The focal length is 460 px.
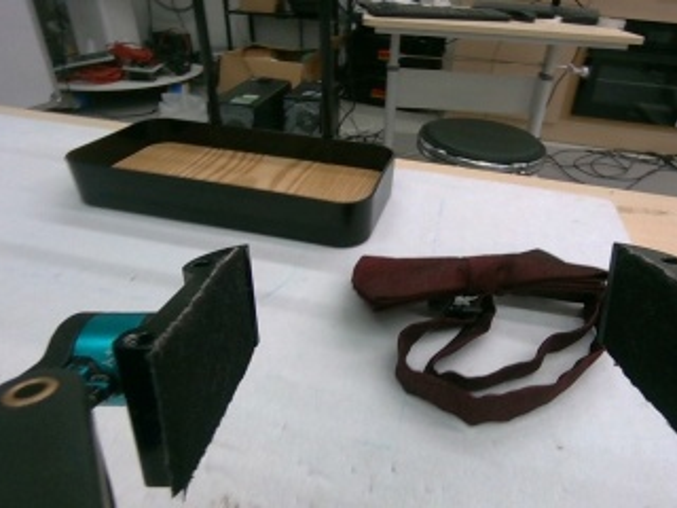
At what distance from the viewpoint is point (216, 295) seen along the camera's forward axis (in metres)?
0.083

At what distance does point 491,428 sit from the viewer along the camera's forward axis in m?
0.166

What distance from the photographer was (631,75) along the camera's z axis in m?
2.095

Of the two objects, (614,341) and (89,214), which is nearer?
(614,341)

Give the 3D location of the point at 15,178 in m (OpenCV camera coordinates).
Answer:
(-0.223, -0.052, 0.340)

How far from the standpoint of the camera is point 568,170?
2011 millimetres

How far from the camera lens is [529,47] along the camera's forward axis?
2.029m

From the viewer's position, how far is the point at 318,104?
1.633m

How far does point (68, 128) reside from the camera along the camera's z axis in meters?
0.434

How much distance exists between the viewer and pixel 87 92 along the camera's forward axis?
2.506m

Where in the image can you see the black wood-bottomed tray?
(233,176)

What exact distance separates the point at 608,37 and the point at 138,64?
7.606 feet

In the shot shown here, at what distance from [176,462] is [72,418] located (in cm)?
2.3

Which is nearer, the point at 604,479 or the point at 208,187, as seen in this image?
the point at 604,479

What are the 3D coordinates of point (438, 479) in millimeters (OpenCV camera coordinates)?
(34, 75, 150)

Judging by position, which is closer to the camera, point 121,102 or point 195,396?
point 195,396

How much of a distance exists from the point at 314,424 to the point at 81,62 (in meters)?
2.850

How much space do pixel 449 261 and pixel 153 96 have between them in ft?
9.115
